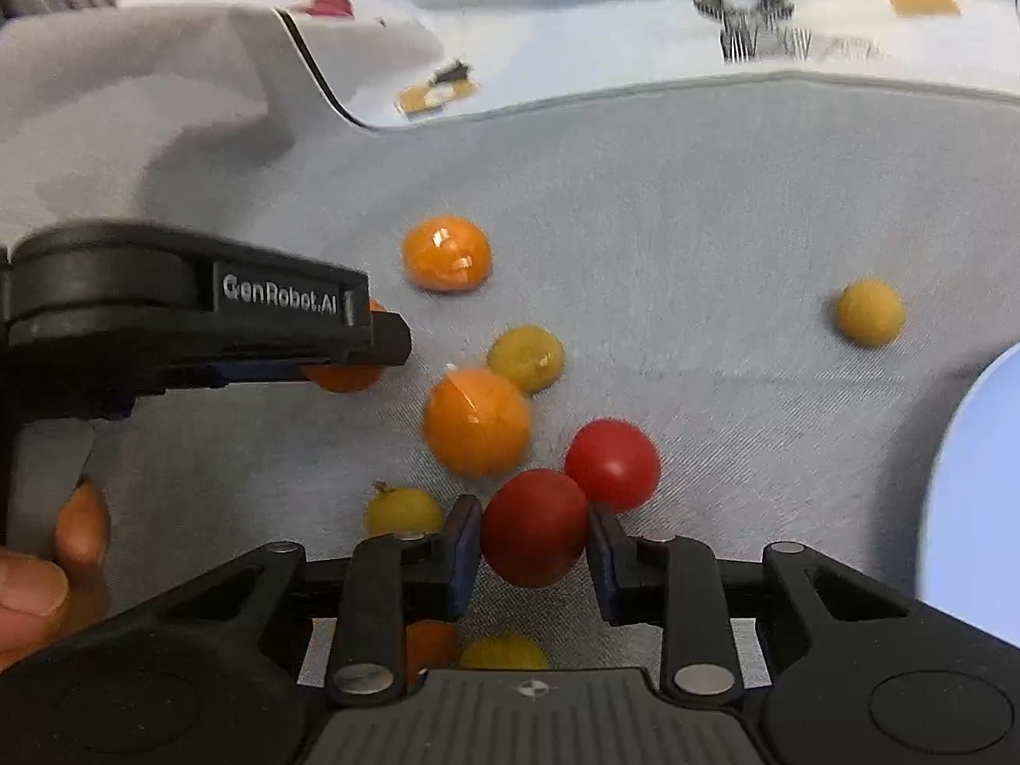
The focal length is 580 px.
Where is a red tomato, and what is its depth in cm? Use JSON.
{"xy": [534, 525], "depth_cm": 13.3}
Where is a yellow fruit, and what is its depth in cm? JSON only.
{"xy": [530, 357], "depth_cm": 22.0}
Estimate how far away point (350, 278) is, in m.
0.13
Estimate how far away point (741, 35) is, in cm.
34.7
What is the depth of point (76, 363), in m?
0.08
